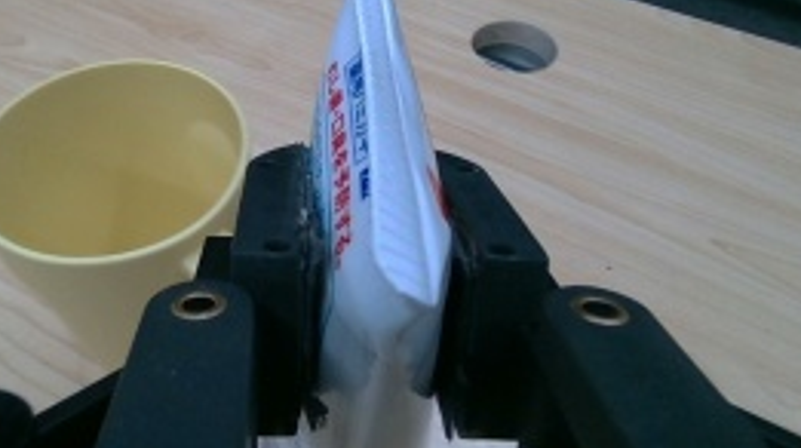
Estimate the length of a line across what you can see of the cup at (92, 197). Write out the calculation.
True span ≈ 8.7 cm
Edges: (25, 280), (196, 71)
Apparent span = √((196 - 25)² + (280 - 71)²) = 270 px
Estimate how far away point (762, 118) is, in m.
0.348
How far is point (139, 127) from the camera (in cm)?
24.9
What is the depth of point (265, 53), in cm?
39.5
